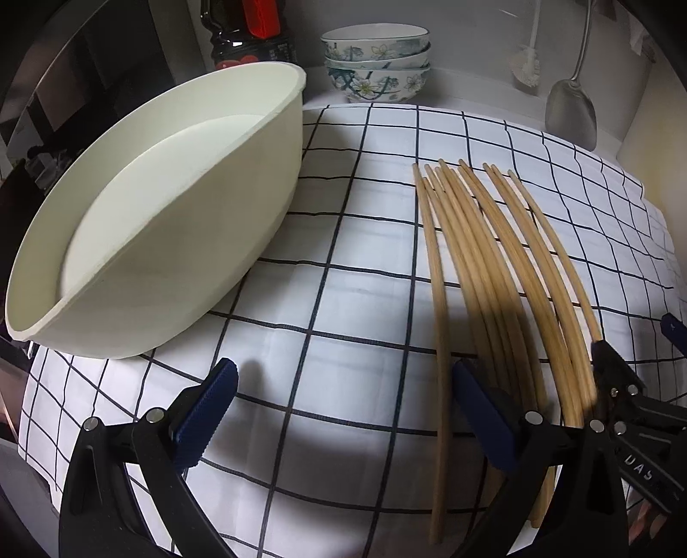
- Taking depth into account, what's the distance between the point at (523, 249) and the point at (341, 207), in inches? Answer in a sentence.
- The distance separating the point at (523, 249) and the point at (341, 207) is roughly 4.8 in.
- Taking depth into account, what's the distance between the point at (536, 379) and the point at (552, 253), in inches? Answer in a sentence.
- The distance separating the point at (536, 379) and the point at (552, 253) is roughly 3.7 in.
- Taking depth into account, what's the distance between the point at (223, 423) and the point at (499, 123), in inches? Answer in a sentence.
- The distance separating the point at (223, 423) and the point at (499, 123) is roughly 12.9 in.
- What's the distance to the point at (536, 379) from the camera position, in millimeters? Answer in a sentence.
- Looking through the camera, the point at (536, 379) is about 102 mm away.
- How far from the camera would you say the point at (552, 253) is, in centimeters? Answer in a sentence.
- From the lens, the point at (552, 253) is about 14.1 cm away.
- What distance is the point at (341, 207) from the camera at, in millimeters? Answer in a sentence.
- The point at (341, 207) has a depth from the camera of 166 mm.
